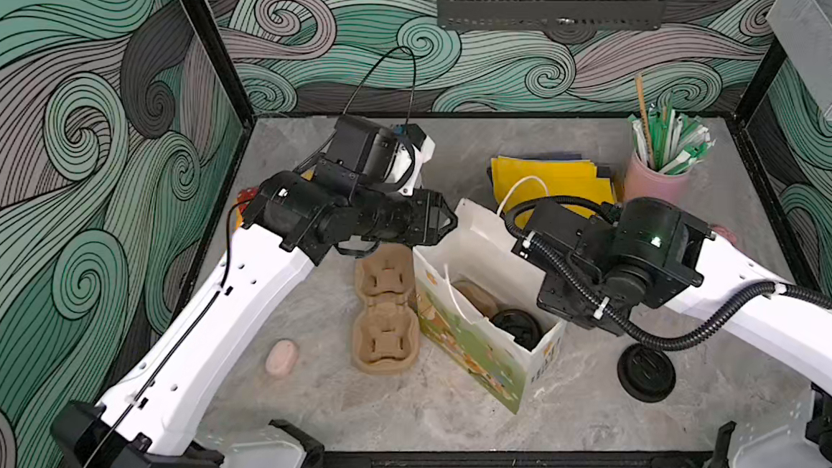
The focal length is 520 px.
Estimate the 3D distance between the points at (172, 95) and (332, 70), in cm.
32.5
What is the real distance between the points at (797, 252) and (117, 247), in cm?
124.9
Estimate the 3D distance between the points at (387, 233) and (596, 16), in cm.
57.4
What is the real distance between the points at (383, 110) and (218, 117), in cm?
36.4
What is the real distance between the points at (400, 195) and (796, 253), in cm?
87.5
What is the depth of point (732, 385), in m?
0.843
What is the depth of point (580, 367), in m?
0.861
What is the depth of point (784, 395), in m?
0.831
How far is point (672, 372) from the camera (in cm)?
84.1
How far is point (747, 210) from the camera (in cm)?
105.8
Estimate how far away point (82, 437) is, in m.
0.378
